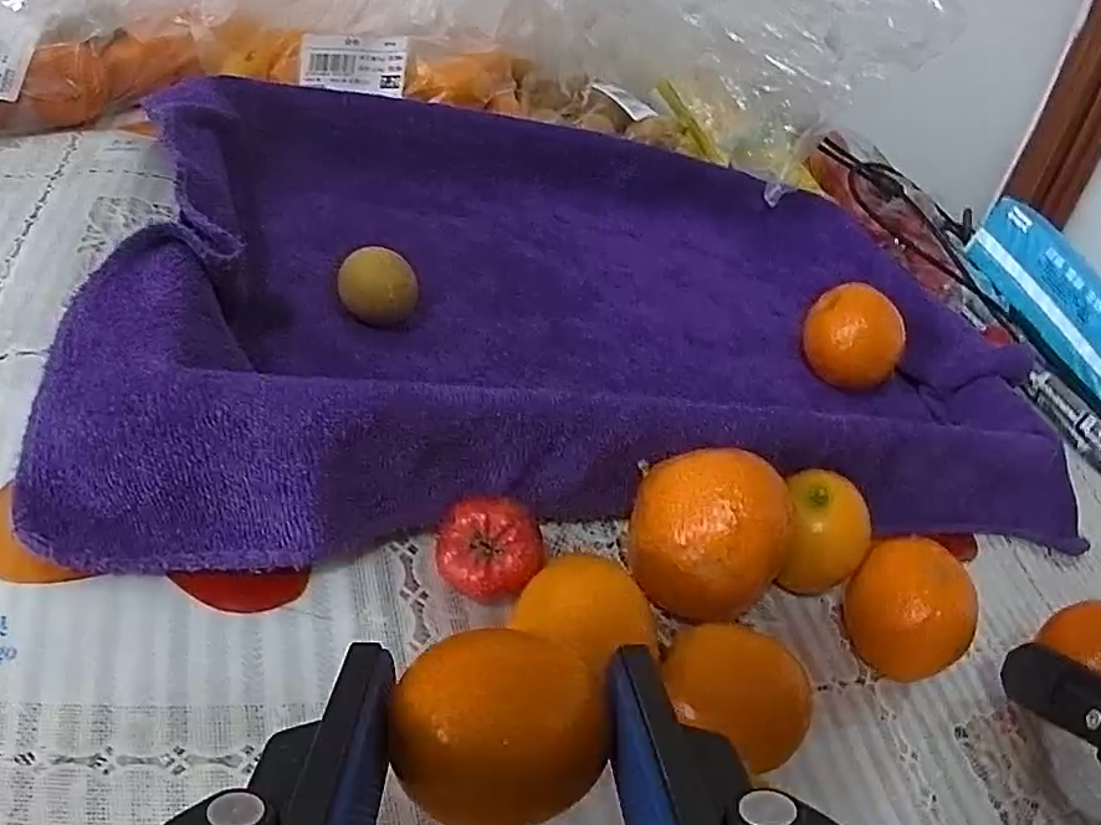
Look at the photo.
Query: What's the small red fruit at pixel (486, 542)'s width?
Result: Somewhere near 0.9 inches.
